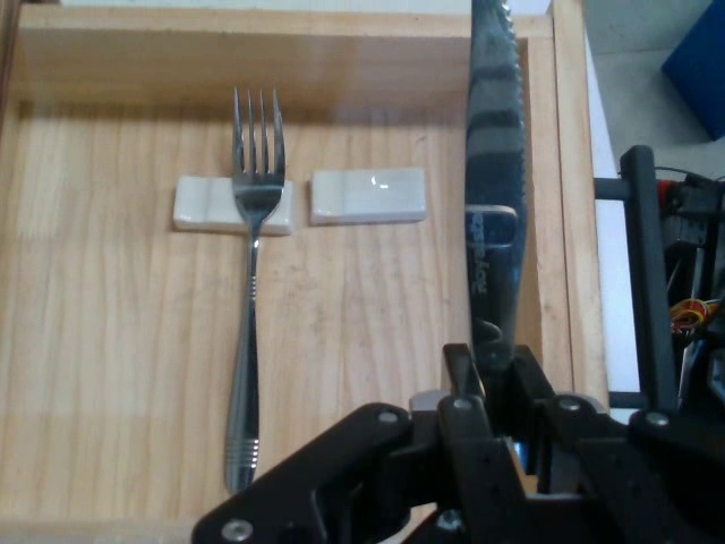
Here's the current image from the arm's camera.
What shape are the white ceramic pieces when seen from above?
Roughly rectangular

What is the Euclidean distance between pixel x=326, y=139 and the fork at x=250, y=294 in centimetres?
12.2cm

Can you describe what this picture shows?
A black robot gripper holds a serrated knife over a shallow wooden tray, where a metal fork leans on one of two small white ceramic rests.

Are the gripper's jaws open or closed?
Closed on an object

Of the fork at x=250, y=294 and pixel x=506, y=88, which lies nearer to the camera?
pixel x=506, y=88

Tell me how far into the scene pixel x=212, y=219 sits, measured from the camera. Measure in centimetres.
44.4cm

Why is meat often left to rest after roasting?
To keep it juicy

